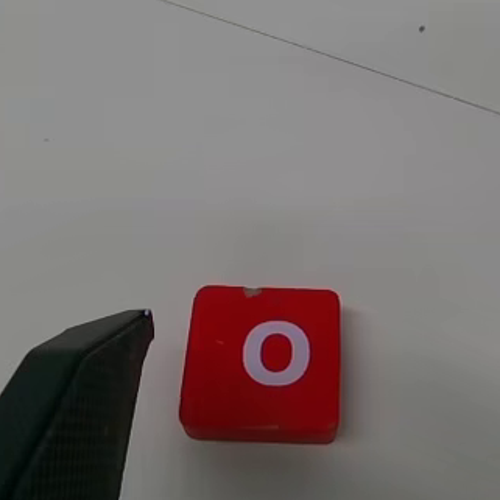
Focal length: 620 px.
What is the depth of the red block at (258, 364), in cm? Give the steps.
Real span ≈ 3.0 cm
Opposite edges: (185, 362), (340, 367)
Span in pixels = sqrt((340 - 185)^2 + (367 - 362)^2) = 155 px
Depth = focal length * real span / span in pixels = 620 * 3.0 / 155 = 12.0 cm
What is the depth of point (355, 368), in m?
0.133
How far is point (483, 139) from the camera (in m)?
0.177
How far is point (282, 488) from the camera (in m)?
0.118
